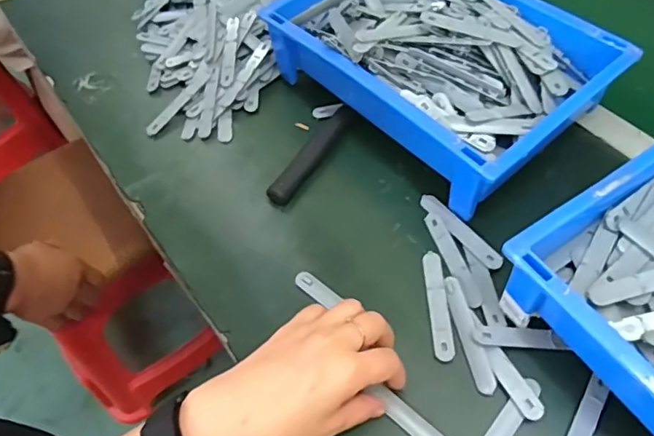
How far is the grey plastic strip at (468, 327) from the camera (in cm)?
40.8
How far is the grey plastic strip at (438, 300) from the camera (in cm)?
42.7
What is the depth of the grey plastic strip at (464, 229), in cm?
46.6
